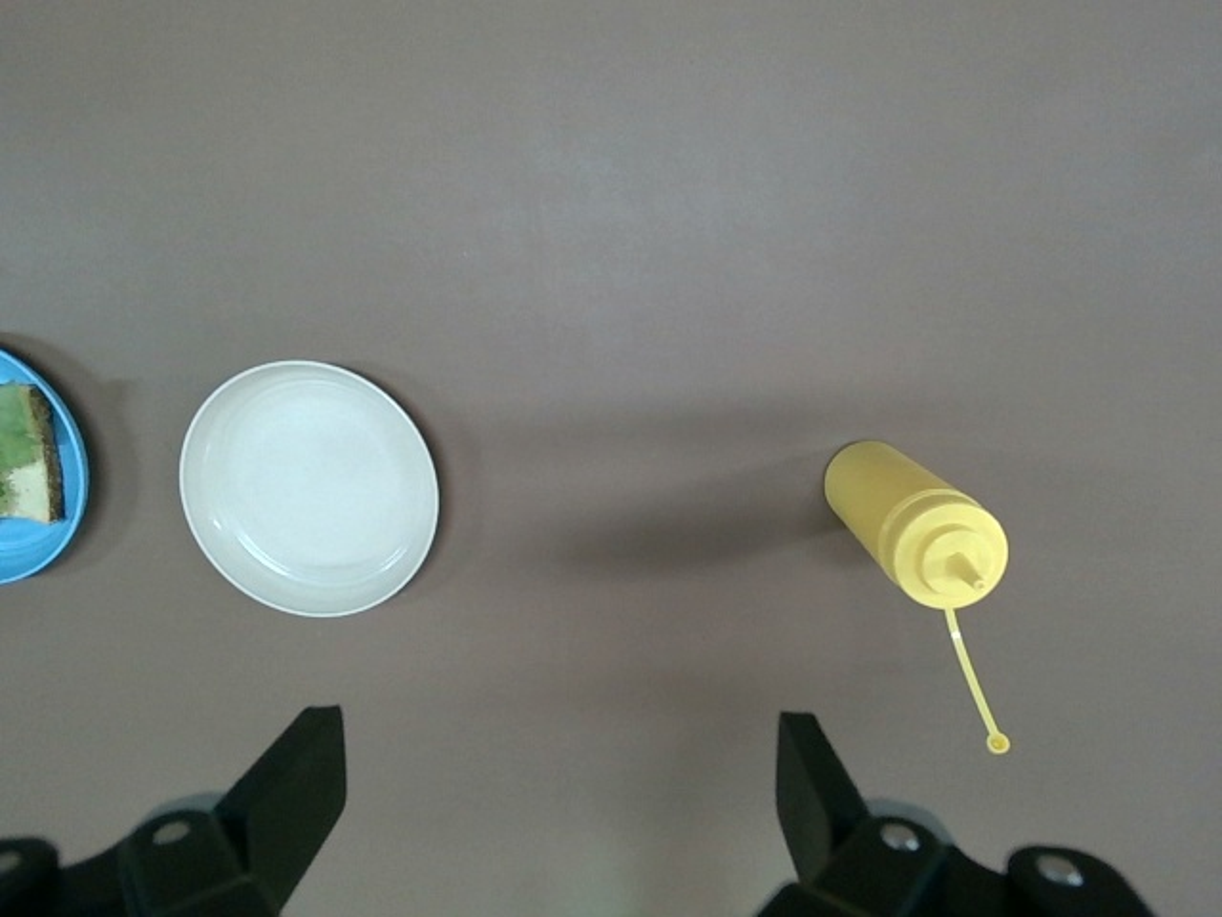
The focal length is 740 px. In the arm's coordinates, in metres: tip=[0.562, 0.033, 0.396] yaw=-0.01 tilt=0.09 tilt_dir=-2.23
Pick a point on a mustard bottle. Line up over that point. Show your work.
Mustard bottle: pixel (913, 526)
Going straight down, the gripper lands at: (625, 441)
Error right in the picture ≈ 0.160 m
Error up in the picture ≈ -0.021 m
Picture right, in the arm's axes = (cos(yaw), sin(yaw)) = (cos(-0.01), sin(-0.01)) = (1.000, -0.010)
Picture up, in the arm's axes = (-sin(yaw), cos(yaw)) = (0.010, 1.000)
Move = error right × picture right + error up × picture up = 0.160 × (1.000, -0.010) + (-0.021) × (0.010, 1.000) = (0.160, -0.023) m
Goal = tip + move = (0.562, 0.033) + (0.160, -0.023) = (0.722, 0.010) m
Length of the move = √(0.160² + (-0.023)²) = 0.162 m
Lined up already (within 0.02 m)? 0.162 ≥ 0.02, so no
